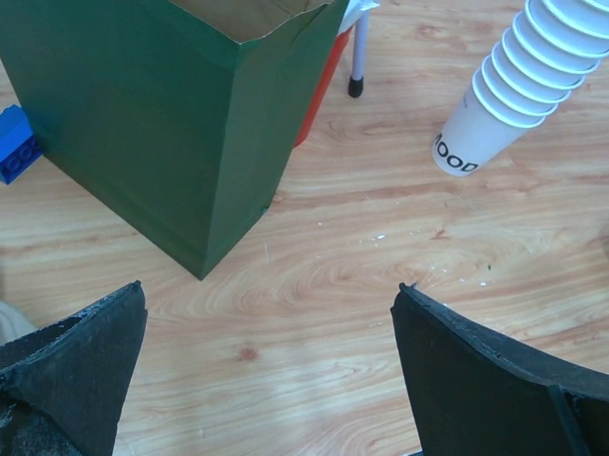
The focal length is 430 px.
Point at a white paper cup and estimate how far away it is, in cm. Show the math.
Pixel: (513, 99)
Edge pixels: (483, 61), (539, 115)
Size in pixels = √((539 − 483)² + (115 − 61)²) = 78 px
Actual size ≈ 7.9 cm
Depth = focal length × actual size / size in pixels = 430 × 7.9 / 78 = 43.6 cm
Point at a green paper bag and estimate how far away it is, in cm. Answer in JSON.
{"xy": [164, 85], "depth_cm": 22.2}
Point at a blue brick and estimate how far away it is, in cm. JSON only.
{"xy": [2, 149], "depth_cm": 39.1}
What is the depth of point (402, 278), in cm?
45.9
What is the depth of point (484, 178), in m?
0.554
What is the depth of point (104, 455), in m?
0.113
